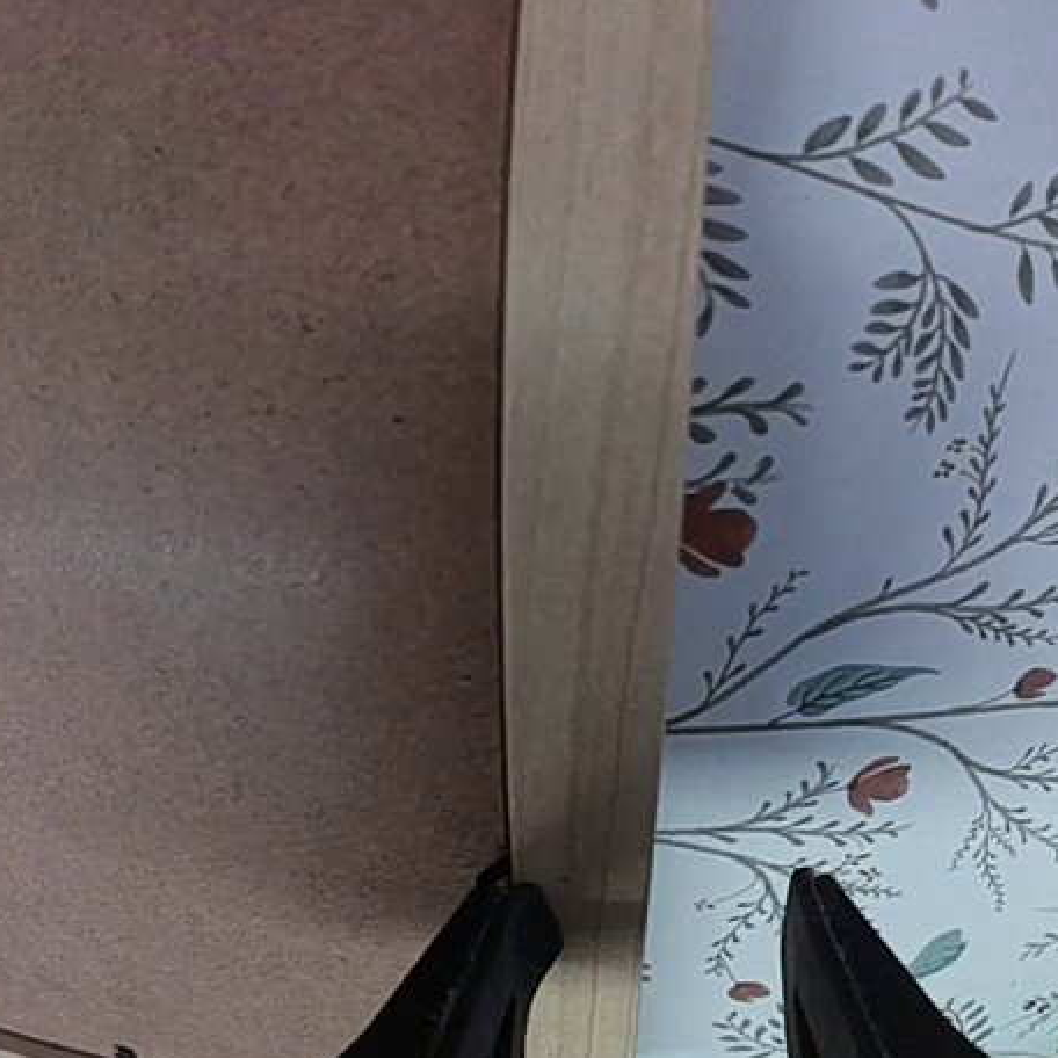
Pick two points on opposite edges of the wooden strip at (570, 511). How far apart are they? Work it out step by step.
Actual span ≈ 1.7 cm
Edge pixels: (503, 508), (679, 517)
Apparent span = √((679 − 503)² + (517 − 508)²) = 176 px
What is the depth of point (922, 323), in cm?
10.0
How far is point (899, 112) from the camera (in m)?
0.090
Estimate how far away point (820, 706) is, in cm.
11.8
